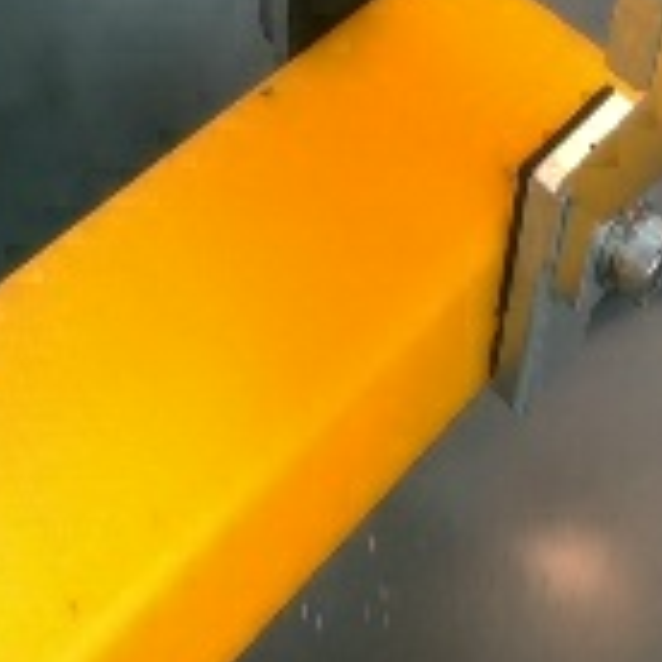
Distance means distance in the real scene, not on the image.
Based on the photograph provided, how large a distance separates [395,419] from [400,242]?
2.0 cm

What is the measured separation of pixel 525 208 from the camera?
107mm

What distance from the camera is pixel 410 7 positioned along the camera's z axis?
0.138m

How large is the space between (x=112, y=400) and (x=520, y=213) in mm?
61

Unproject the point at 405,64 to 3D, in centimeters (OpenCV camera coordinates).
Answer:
(1.3, -3.4, 13.1)

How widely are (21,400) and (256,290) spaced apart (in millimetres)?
33

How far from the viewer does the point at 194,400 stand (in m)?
0.099

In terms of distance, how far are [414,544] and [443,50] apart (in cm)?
12.3

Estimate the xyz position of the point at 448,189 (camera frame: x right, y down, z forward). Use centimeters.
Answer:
(1.8, -1.6, 11.7)

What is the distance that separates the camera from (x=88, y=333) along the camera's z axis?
105 millimetres

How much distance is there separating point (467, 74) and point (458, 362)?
3.8 cm

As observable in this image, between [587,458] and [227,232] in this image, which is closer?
[227,232]

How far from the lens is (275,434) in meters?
0.097

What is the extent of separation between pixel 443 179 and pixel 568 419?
14.4cm

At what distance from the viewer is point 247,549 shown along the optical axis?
97mm

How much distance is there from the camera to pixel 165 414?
0.098 metres

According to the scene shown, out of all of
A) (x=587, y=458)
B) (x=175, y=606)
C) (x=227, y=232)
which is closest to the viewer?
(x=175, y=606)

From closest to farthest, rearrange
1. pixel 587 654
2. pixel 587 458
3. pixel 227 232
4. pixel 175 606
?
pixel 175 606, pixel 227 232, pixel 587 654, pixel 587 458

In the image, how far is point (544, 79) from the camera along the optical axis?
0.420ft

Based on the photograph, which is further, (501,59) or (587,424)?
(587,424)

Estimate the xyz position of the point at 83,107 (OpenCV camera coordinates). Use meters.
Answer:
(-0.072, -0.049, 0.227)

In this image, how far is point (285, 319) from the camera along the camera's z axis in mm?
106

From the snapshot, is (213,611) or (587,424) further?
(587,424)
